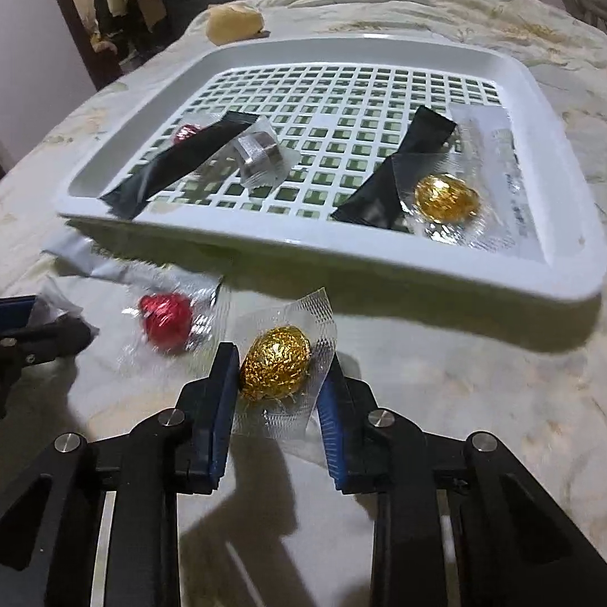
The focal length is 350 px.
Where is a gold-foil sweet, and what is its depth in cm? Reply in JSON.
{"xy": [275, 366], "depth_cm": 10.6}
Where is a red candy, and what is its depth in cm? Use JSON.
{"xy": [166, 315], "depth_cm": 14.1}
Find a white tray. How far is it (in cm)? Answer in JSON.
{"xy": [341, 99], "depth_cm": 23.7}
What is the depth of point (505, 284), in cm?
9.8
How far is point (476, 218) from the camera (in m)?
0.133
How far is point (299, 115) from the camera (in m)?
0.232
